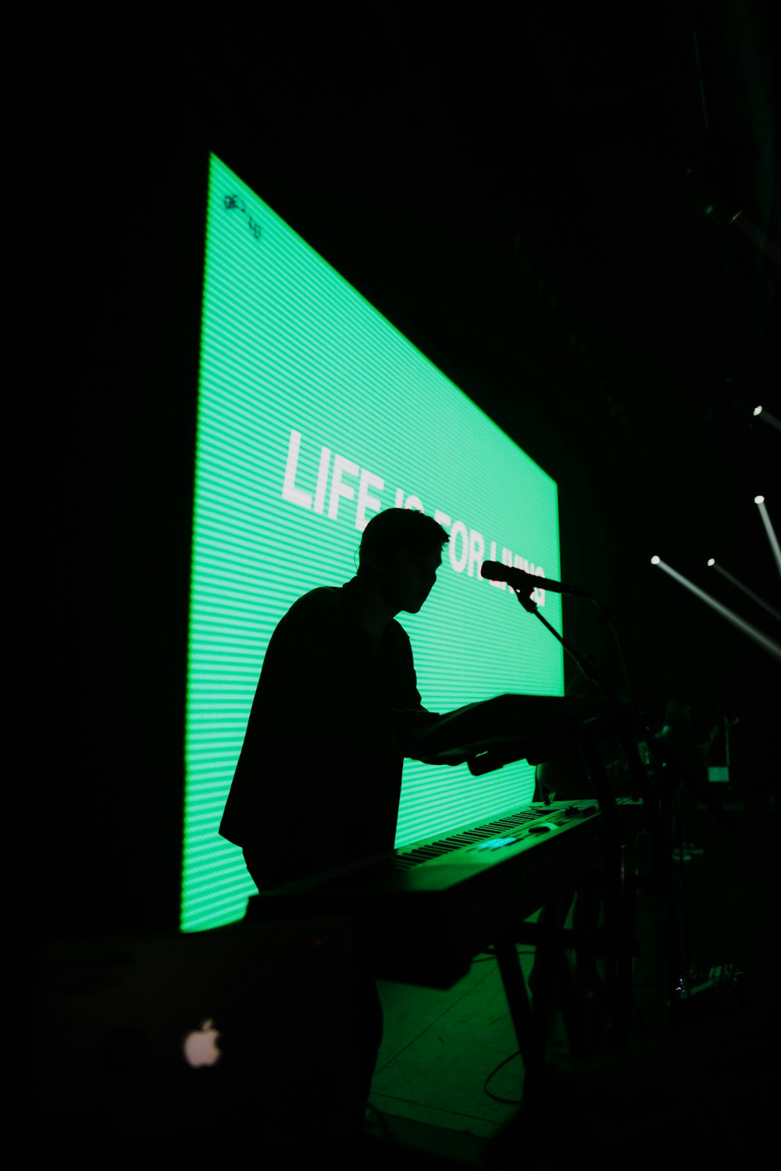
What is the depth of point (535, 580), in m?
1.506
